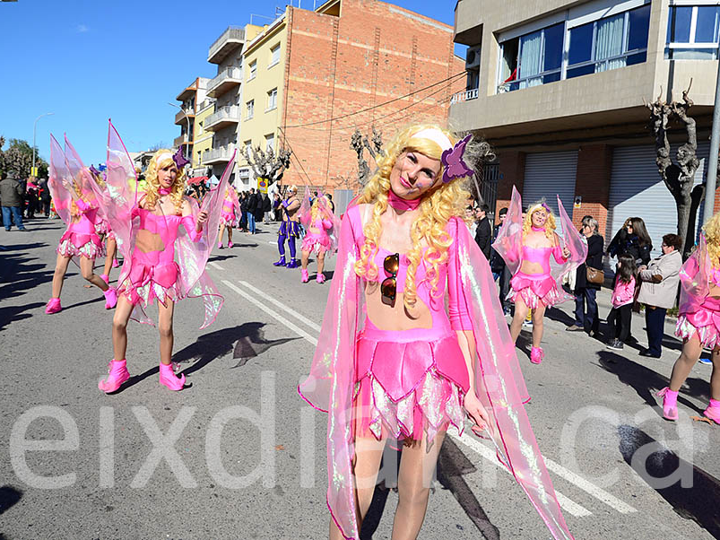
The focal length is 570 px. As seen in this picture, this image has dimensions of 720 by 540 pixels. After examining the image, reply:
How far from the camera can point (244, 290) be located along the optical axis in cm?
1034

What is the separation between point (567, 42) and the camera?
1586 cm

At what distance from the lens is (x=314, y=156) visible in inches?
1511

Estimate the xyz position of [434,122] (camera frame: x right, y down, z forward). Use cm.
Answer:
(32, -63, 243)

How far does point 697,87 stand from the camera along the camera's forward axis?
12769 millimetres

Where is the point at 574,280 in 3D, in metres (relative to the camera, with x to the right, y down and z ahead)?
(3.32, 0.16, 8.77)

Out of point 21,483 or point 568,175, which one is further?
point 568,175

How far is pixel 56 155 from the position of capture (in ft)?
18.6

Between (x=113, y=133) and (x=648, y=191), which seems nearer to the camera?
(x=113, y=133)

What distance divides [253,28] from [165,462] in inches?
1866

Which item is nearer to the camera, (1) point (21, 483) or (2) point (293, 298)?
(1) point (21, 483)

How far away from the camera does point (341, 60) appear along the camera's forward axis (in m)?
38.4

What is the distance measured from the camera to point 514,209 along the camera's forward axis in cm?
665

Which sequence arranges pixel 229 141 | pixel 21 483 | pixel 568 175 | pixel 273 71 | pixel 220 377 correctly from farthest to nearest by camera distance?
1. pixel 229 141
2. pixel 273 71
3. pixel 568 175
4. pixel 220 377
5. pixel 21 483

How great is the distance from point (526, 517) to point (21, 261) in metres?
12.6

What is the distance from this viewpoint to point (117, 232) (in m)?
4.57

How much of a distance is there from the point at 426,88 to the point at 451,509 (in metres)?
36.9

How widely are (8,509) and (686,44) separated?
1554 centimetres

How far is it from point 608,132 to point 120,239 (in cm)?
1453

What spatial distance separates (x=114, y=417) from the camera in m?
4.26

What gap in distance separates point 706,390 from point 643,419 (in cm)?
154

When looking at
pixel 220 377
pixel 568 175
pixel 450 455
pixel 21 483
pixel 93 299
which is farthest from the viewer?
pixel 568 175

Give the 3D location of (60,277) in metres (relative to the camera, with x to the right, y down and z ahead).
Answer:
(-4.14, 0.11, 7.98)
